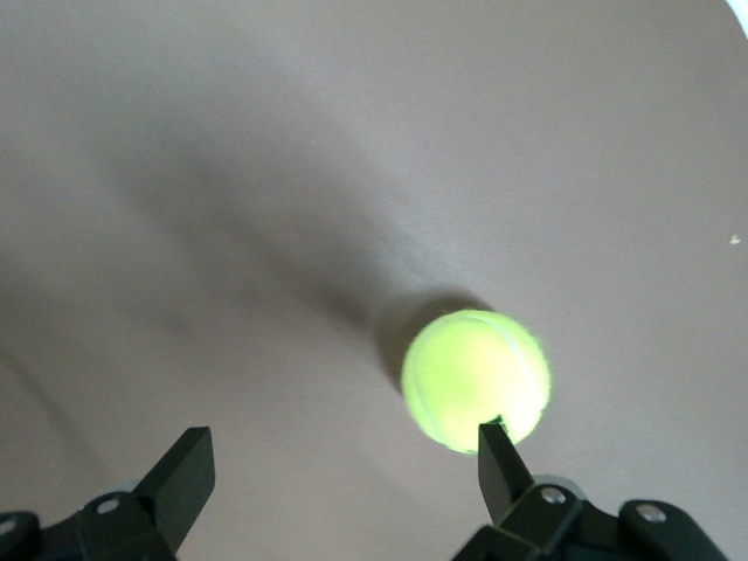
Operator: Work out whether, in its camera frame, the gripper shifts up or down to point straight at the tennis ball at (476, 380). Reply in plain English.
Robot: Needs to go up.
Operator: In order to align with the tennis ball at (476, 380), should the arm translate left or right? Reply in plain English.
Robot: Right!
